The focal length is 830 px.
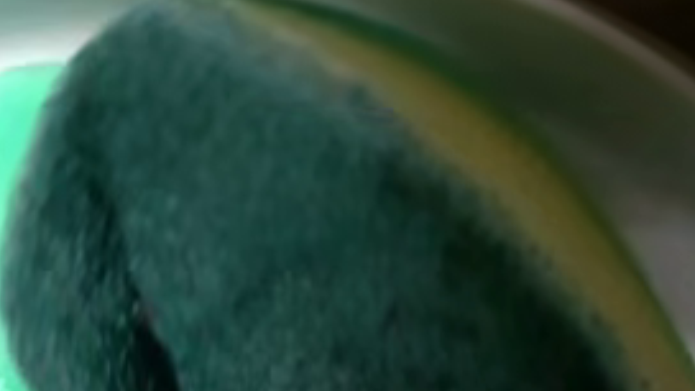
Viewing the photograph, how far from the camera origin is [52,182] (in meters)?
0.08

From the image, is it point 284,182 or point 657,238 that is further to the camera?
point 657,238

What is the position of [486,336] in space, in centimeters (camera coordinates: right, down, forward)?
(1.4, 1.5, 8.9)

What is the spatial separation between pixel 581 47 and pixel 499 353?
0.126 feet

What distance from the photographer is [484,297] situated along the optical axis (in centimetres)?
9.0

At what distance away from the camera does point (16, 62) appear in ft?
0.29

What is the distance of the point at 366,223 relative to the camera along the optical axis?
8.7 cm

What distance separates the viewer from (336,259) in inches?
3.39

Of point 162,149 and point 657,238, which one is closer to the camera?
point 162,149

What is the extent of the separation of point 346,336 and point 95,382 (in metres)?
0.03

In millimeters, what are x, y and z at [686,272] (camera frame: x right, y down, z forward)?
(44, 10, 116)

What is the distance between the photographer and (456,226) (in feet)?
0.29

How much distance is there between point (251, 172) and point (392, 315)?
2.1 cm

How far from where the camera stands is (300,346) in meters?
0.08

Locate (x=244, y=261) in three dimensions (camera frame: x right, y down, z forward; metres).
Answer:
(-0.011, 0.007, 0.084)

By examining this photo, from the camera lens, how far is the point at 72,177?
0.08 meters

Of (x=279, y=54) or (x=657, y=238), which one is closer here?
(x=279, y=54)

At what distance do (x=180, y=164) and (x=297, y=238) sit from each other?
14mm

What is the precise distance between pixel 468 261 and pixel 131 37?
0.04 m

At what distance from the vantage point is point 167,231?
0.275ft
